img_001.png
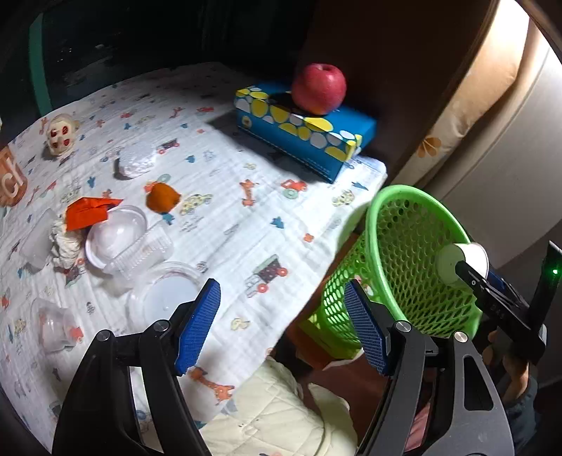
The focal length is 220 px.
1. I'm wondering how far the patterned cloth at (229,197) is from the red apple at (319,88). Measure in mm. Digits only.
201
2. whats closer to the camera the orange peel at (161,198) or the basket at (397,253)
orange peel
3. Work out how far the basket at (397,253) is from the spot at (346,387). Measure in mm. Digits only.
627
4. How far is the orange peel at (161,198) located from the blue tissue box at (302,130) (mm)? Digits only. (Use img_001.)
220
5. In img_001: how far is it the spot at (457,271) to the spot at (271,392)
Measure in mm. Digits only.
301
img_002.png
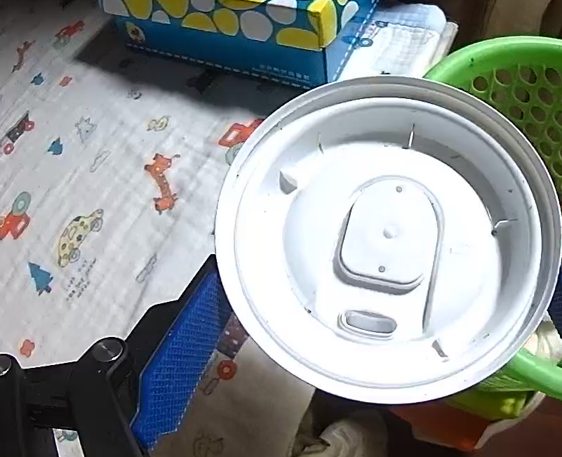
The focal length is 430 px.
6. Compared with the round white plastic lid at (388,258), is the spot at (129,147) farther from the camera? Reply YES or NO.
YES
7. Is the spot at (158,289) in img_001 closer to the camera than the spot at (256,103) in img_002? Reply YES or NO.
YES
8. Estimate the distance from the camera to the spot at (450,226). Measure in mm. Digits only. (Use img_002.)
115
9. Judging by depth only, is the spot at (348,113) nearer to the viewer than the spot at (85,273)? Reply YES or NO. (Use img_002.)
YES
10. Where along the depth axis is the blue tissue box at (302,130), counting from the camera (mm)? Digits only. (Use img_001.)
298
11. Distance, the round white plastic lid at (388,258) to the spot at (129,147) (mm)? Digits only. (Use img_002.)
265
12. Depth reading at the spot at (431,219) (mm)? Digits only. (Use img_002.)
117
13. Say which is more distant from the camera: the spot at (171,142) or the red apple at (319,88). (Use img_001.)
spot at (171,142)
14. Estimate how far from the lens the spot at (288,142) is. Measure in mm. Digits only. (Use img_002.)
127
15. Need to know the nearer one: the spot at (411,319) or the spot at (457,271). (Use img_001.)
spot at (457,271)
